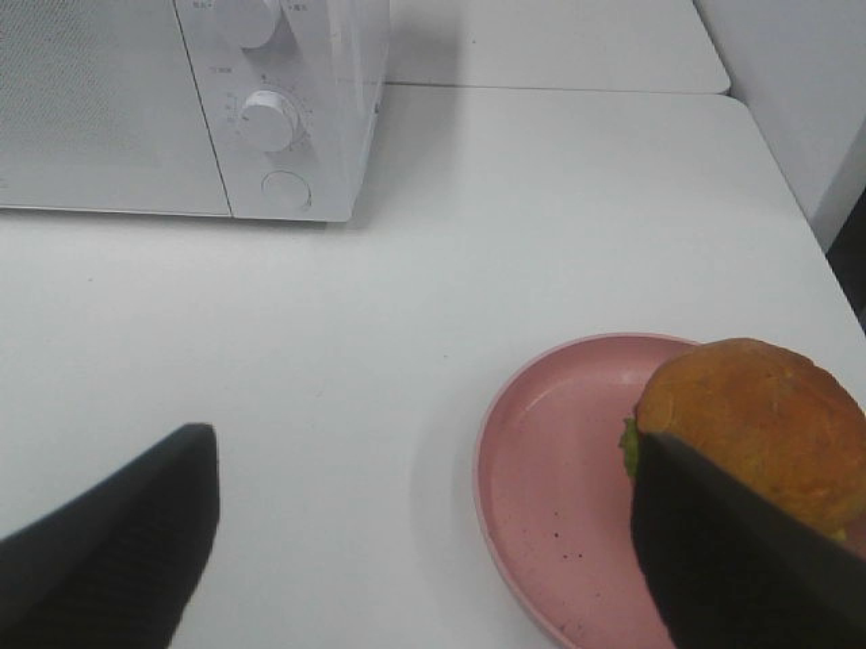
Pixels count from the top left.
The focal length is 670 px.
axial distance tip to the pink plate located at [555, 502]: 20.3 centimeters.
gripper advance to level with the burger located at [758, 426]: 15.0 centimeters.
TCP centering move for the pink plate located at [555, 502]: 7.1 centimeters to the right, 16.3 centimeters down.
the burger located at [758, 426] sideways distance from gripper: 14.3 centimeters to the right.
